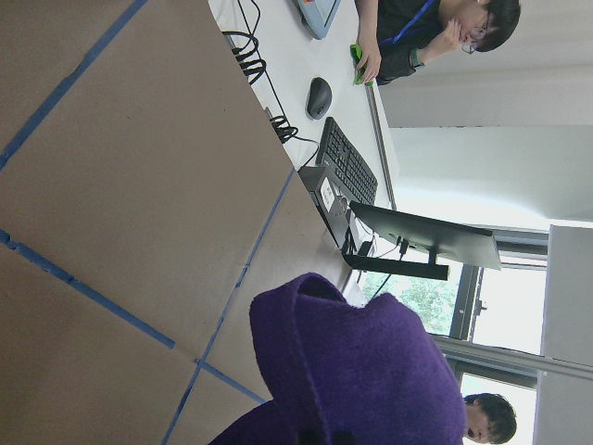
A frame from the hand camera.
Operator: What is the depth value of the point at x=311, y=234?
Robot: 940 millimetres
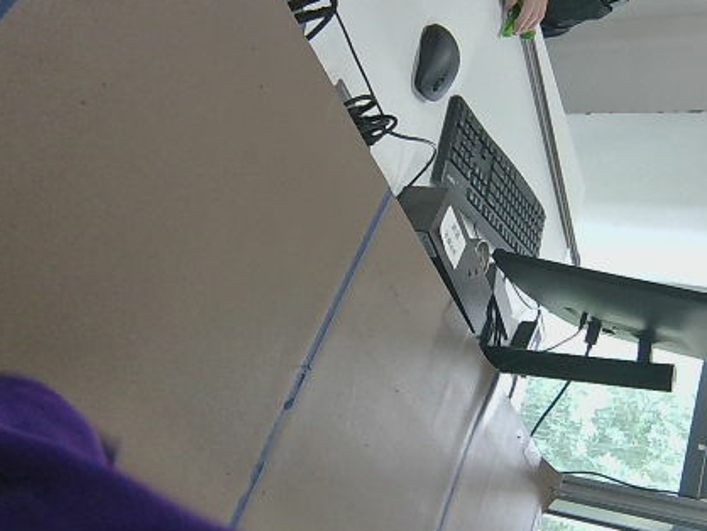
Operator: What is the depth value of the point at x=54, y=247?
Robot: 509 millimetres
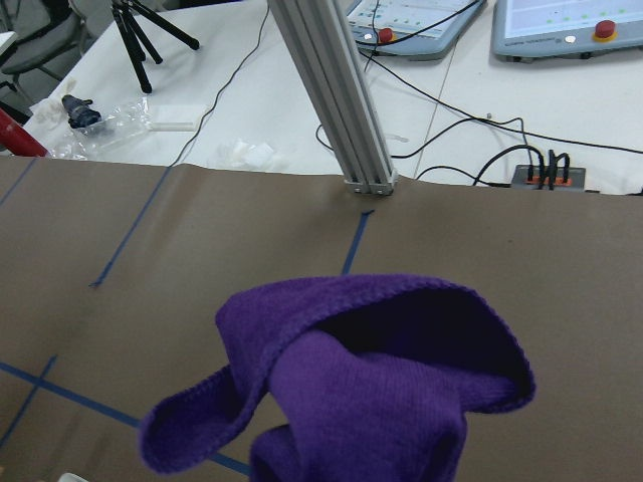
Operator: What is the depth value of the point at x=565, y=79?
Robot: 773 millimetres
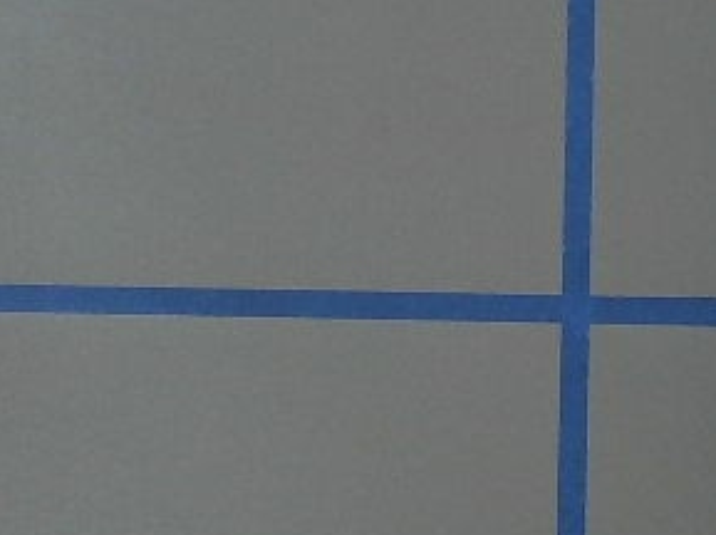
Operator: What is the depth value of the point at x=28, y=221?
Robot: 431 millimetres
